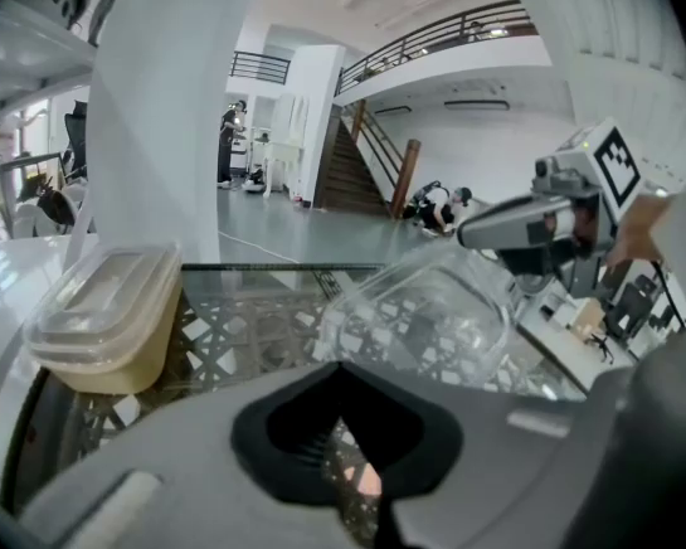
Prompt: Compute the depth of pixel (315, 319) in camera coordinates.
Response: About 8.8 in.

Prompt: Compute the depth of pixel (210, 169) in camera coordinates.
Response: About 13.5 in.

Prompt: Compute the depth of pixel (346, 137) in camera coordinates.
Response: About 153.8 in.

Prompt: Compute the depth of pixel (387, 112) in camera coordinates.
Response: About 160.7 in.

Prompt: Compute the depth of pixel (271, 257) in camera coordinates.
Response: About 41.9 in.

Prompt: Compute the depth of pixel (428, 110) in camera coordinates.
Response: About 131.3 in.

